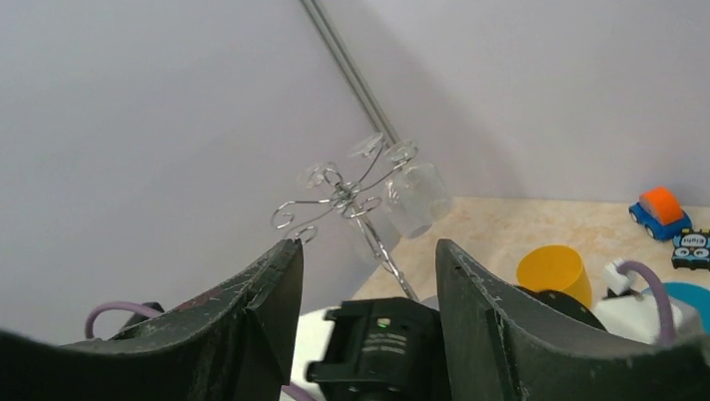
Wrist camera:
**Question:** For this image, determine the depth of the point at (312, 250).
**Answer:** Approximately 99 cm.

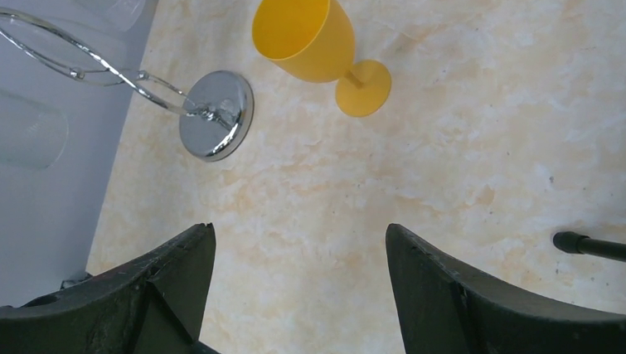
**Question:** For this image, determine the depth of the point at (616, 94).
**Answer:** Approximately 32 cm.

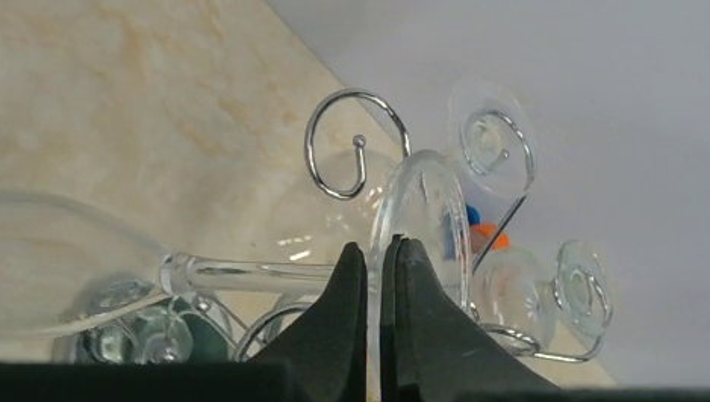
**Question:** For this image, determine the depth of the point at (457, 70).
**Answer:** Approximately 68 cm.

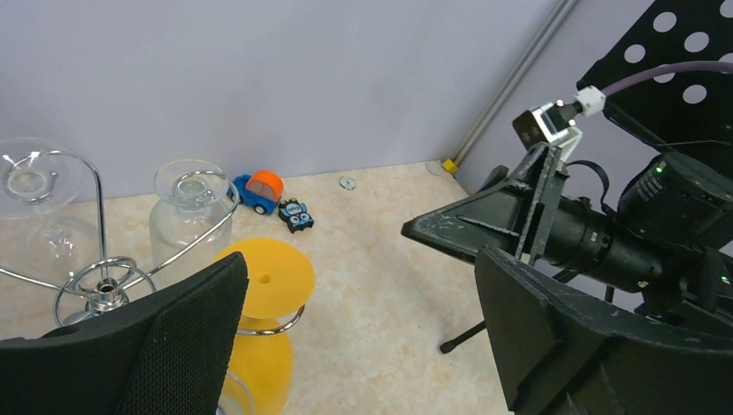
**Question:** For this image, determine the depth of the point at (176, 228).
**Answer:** Approximately 31 cm.

